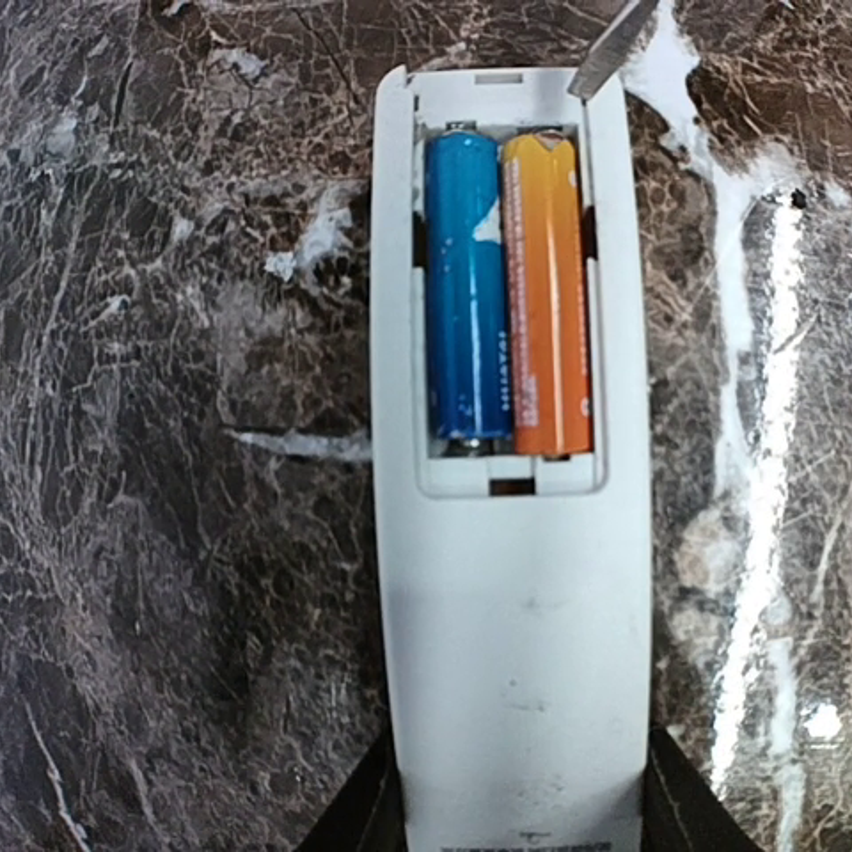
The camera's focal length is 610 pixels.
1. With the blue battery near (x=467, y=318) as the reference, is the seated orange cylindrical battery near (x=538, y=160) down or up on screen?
up
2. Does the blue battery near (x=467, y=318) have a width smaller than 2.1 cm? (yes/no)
yes
